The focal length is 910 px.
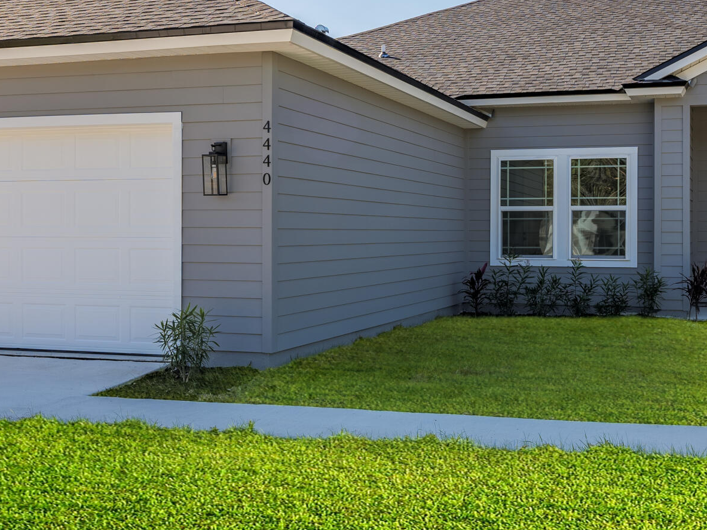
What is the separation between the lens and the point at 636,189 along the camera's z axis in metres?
12.5

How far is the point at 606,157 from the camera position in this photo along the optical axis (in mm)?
12634

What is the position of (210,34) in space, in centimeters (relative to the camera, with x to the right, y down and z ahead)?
(-120, -197, 789)

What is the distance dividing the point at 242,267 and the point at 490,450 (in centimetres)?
373

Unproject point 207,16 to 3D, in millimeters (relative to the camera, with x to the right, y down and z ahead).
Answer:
(-1279, -2235, 8263)

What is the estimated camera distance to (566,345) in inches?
381

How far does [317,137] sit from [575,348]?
347 centimetres

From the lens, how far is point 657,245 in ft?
40.2

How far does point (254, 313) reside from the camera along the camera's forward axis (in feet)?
27.1

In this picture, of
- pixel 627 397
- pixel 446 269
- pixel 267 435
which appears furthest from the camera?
pixel 446 269

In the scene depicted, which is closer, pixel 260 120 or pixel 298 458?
pixel 298 458

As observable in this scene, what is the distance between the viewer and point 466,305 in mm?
13278

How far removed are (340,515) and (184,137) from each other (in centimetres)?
514

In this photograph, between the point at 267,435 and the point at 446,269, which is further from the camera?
the point at 446,269

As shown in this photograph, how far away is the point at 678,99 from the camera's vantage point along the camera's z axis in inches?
471

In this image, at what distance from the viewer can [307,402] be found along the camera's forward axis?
22.1 ft

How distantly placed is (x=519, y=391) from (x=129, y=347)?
384 centimetres

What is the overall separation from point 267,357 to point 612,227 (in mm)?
6461

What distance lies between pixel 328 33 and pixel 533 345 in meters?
3.91

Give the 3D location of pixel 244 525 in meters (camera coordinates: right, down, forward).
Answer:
(-0.45, 1.11, 3.98)

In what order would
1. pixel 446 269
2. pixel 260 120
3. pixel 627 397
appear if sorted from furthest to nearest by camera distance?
pixel 446 269
pixel 260 120
pixel 627 397

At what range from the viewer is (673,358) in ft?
28.3

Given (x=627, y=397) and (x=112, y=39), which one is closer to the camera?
(x=627, y=397)
